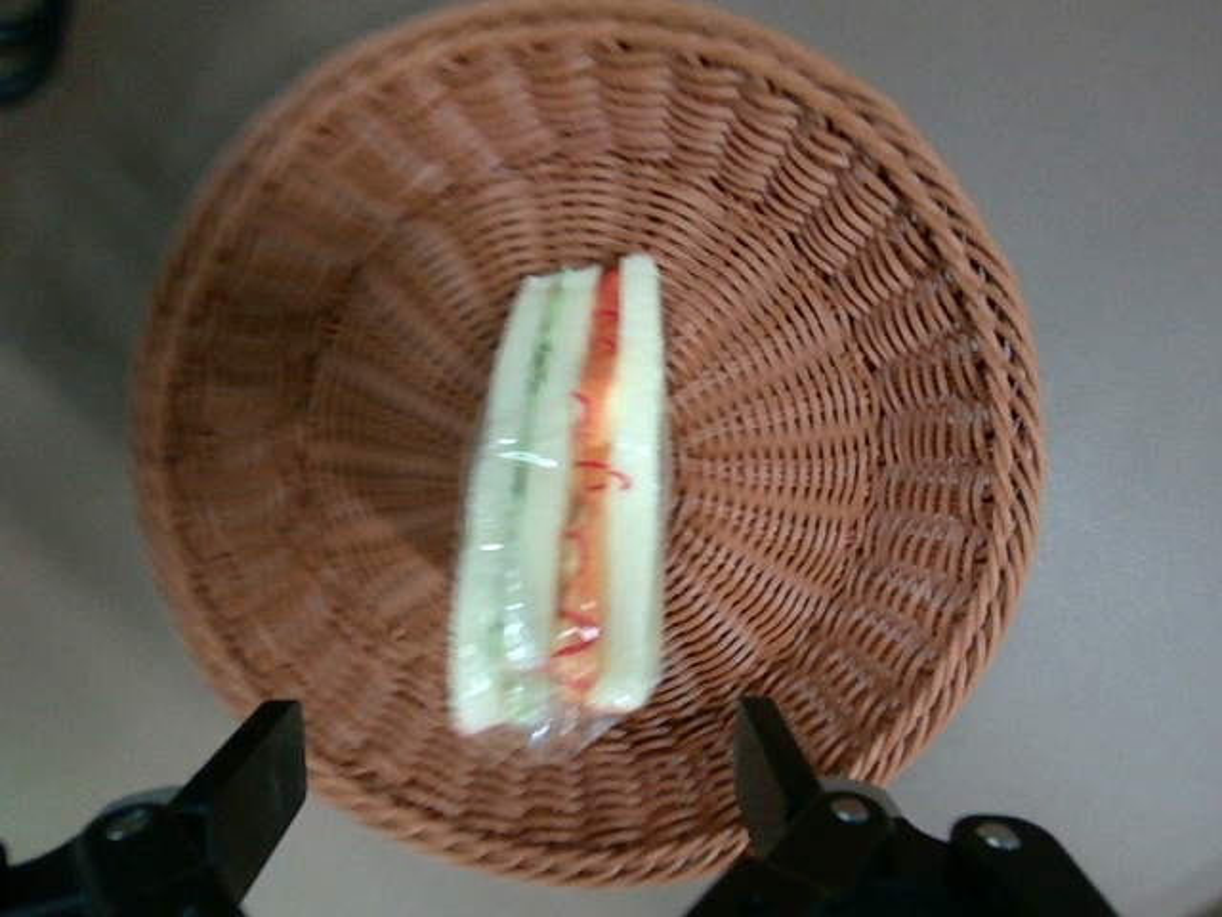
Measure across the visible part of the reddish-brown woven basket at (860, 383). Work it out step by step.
Physical size ~ 29.0 cm
Opposite edges: (136, 442), (1039, 442)
Size in pixels = 1039 - 136 = 903 px
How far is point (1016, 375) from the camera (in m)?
0.222
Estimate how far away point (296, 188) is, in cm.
23.5
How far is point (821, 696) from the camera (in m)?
0.272
